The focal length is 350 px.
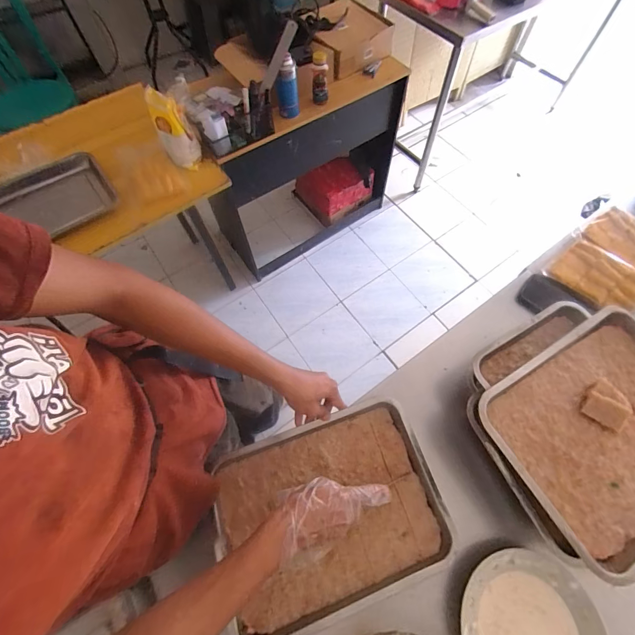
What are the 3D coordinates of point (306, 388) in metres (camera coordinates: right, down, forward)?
(-0.014, 0.104, 0.541)

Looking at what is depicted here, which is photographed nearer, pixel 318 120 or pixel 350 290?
pixel 318 120

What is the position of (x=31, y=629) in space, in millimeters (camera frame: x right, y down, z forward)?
(-205, 222, 281)

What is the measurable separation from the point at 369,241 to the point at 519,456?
1.437 m

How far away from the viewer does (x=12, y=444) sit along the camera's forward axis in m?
0.251

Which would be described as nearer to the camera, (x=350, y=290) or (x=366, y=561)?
(x=366, y=561)

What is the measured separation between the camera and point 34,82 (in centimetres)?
161.0

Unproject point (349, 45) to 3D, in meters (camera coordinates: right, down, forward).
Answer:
(0.115, -0.968, 1.132)

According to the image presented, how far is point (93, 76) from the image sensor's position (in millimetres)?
1866

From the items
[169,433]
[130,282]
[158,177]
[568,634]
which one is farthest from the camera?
[158,177]

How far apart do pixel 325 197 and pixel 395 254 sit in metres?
0.469

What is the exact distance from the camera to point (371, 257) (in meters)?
1.766

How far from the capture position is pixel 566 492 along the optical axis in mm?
488

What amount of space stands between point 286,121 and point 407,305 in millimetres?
979

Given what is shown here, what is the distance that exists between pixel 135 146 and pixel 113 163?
0.084 metres

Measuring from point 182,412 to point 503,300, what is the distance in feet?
2.190

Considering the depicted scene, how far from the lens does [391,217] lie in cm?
185.9

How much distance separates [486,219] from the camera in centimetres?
186.4

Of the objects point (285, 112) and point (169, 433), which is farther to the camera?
point (285, 112)

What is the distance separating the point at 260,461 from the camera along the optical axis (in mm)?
612

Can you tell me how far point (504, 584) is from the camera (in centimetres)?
54.3

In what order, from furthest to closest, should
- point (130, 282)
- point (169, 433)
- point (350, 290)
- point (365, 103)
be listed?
1. point (350, 290)
2. point (365, 103)
3. point (169, 433)
4. point (130, 282)

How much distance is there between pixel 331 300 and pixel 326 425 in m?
1.066
